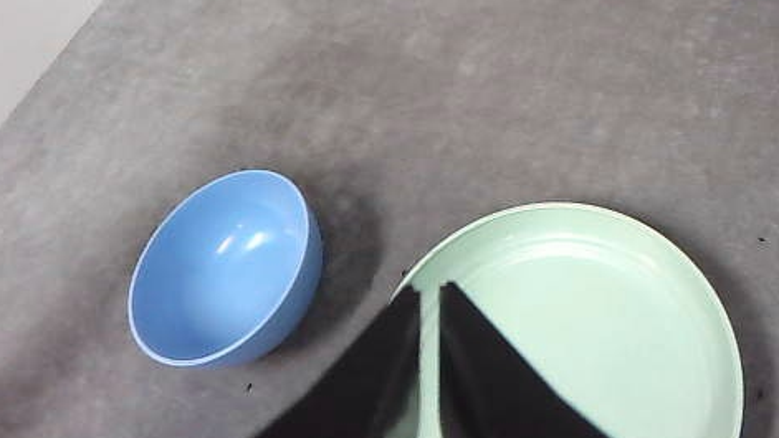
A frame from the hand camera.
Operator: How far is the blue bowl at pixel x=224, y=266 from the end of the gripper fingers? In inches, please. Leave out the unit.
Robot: 17.2
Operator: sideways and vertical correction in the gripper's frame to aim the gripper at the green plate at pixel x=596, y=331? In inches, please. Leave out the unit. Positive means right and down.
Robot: (3.6, 7.0)
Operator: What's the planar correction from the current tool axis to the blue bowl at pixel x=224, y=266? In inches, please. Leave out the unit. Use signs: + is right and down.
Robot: (-5.7, 8.3)
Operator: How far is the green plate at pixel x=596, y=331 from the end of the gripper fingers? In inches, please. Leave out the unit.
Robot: 12.1
